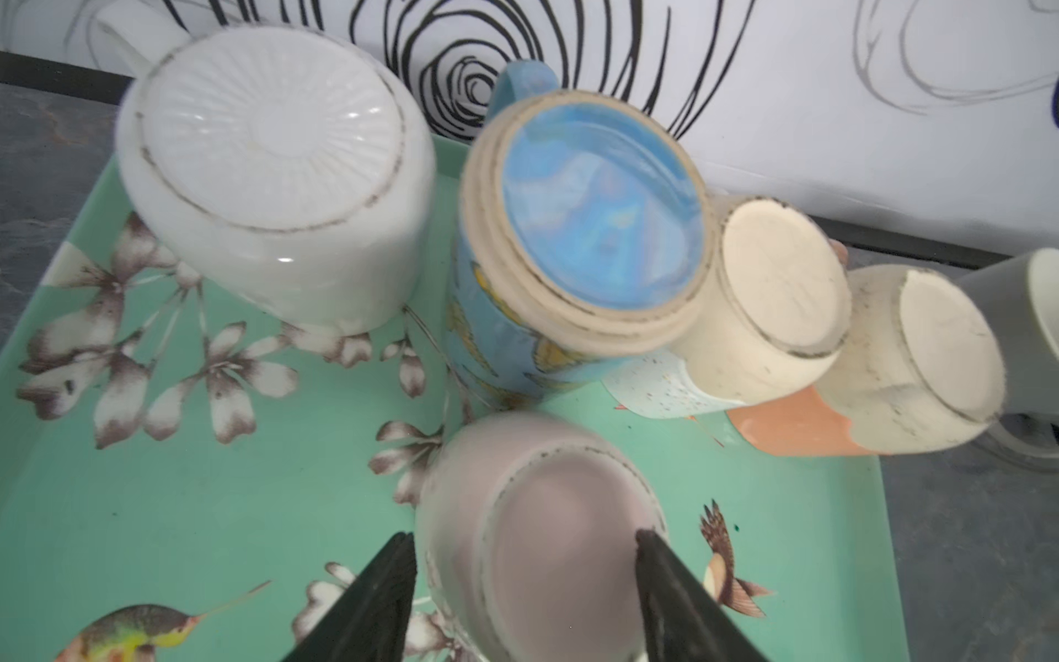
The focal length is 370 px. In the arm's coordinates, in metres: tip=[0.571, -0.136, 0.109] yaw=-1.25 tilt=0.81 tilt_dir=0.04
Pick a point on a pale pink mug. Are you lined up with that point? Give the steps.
Pale pink mug: pixel (545, 545)
Spot straight below the gripper: (526, 544)
Error right in the image ~ 0.002 m
Error up in the image ~ 0.000 m
Image right, in the arm's axes = (cos(yaw), sin(yaw)) = (cos(-1.25), sin(-1.25)) = (0.315, -0.949)
Image up, in the arm's axes = (-sin(yaw), cos(yaw)) = (0.949, 0.315)
Move = error right * image right + error up * image up = 0.002 * (0.315, -0.949) + 0.000 * (0.949, 0.315) = (0.001, -0.002) m
Goal = tip + move = (0.571, -0.136) + (0.001, -0.002) = (0.572, -0.138) m
Length of the move = sqrt(0.001**2 + (-0.002)**2) = 0.002 m
Lined up (within 0.02 m)? 0.002 < 0.02, so yes
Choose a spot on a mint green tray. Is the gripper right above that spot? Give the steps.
Mint green tray: pixel (172, 515)
Spot straight below the gripper: (526, 544)
Error right in the image ~ -0.125 m
Error up in the image ~ -0.001 m
Image right, in the arm's axes = (cos(yaw), sin(yaw)) = (cos(-1.25), sin(-1.25)) = (0.315, -0.949)
Image up, in the arm's axes = (-sin(yaw), cos(yaw)) = (0.949, 0.315)
Move = error right * image right + error up * image up = -0.125 * (0.315, -0.949) + (-0.001) * (0.949, 0.315) = (-0.040, 0.118) m
Goal = tip + move = (0.571, -0.136) + (-0.040, 0.118) = (0.531, -0.018) m
Length of the move = sqrt((-0.040)**2 + 0.118**2) = 0.125 m
Lined up (within 0.02 m)? 0.125 >= 0.02, so no
